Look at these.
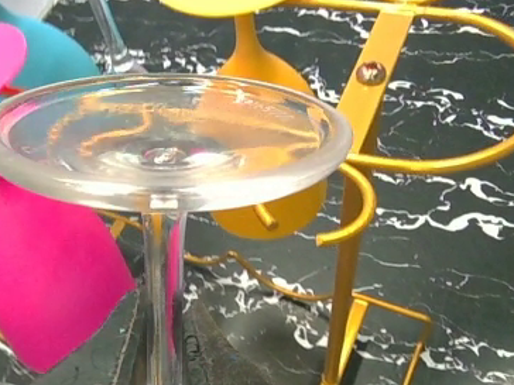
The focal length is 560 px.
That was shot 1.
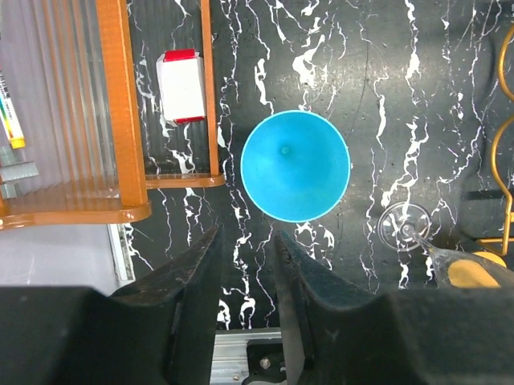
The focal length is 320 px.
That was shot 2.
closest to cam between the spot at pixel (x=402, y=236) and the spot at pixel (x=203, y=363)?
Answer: The spot at pixel (x=203, y=363).
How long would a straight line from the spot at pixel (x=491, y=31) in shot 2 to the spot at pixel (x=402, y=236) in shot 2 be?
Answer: Approximately 25.6 centimeters.
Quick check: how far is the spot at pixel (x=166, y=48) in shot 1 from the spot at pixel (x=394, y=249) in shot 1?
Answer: Approximately 39.8 centimeters.
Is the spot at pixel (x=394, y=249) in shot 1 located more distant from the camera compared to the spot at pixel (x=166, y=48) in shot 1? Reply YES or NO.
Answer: NO.
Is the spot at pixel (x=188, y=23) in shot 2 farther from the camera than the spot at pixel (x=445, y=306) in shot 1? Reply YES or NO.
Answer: NO.
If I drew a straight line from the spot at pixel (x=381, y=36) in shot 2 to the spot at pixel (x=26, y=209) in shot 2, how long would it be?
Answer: Approximately 39.6 centimeters.
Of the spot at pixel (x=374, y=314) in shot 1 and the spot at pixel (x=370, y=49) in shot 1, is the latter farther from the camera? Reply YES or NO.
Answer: NO.
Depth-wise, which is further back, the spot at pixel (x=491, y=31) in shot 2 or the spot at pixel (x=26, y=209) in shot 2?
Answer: The spot at pixel (x=491, y=31) in shot 2.
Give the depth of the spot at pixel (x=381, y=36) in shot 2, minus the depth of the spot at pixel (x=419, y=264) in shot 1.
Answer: -16.2 centimeters.
